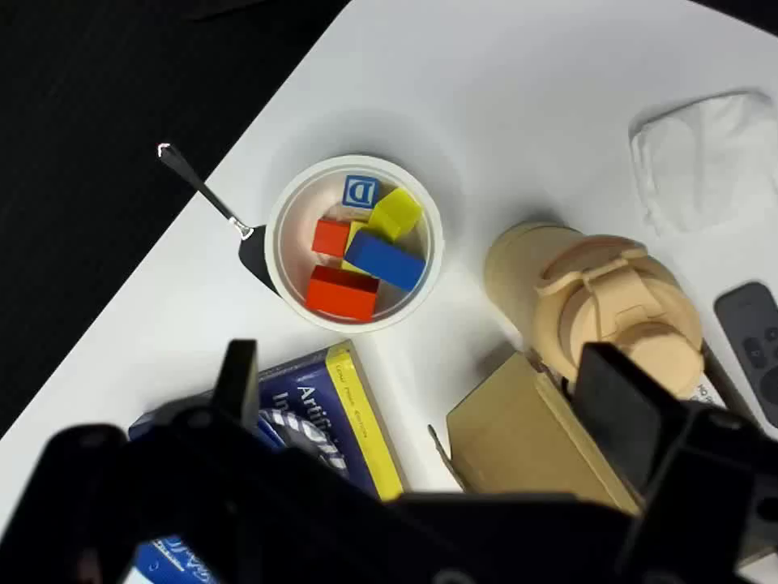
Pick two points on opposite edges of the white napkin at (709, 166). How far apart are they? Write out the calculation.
Real span ≈ 10.7 cm
Edge pixels: (694, 103), (723, 221)
Span in pixels = √((723 − 694)² + (221 − 103)²) = 122 px
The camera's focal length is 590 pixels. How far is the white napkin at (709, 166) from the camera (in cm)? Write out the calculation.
Distance = focal length × real span / span in pixels = 590 × 10.7 / 122 = 51.7 cm
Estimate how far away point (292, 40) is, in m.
1.24
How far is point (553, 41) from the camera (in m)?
0.52
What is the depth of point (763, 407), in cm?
55.6
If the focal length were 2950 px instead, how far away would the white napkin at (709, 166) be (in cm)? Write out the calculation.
Distance = focal length × real span / span in pixels = 2950 × 10.7 / 122 = 258.7 cm
